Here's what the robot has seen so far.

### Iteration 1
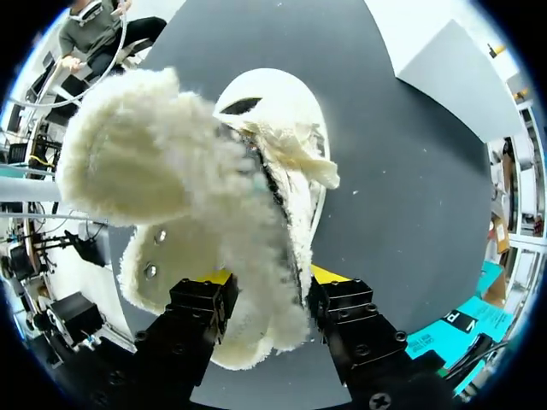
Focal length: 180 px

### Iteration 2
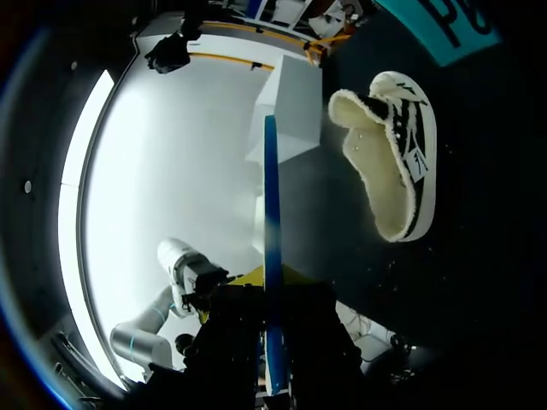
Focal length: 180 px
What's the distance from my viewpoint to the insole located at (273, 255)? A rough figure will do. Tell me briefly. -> I'd estimate 88 mm.
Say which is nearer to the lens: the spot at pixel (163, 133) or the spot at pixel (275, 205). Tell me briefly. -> The spot at pixel (275, 205), I think.
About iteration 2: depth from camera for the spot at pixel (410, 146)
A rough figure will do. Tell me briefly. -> Its depth is about 155 mm.
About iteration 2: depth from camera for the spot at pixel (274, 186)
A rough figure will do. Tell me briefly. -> 100 mm, roughly.
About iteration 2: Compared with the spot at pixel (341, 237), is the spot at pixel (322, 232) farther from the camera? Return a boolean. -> true
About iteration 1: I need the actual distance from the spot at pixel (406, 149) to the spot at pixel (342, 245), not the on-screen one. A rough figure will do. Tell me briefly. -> Estimated: 131 mm.
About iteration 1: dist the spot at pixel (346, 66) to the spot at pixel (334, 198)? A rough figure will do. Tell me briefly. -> About 161 mm, straight-line.
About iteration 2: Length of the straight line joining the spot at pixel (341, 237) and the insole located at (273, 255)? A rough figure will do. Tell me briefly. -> Around 296 mm.
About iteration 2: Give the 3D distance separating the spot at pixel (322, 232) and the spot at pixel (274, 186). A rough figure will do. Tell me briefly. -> approx 344 mm
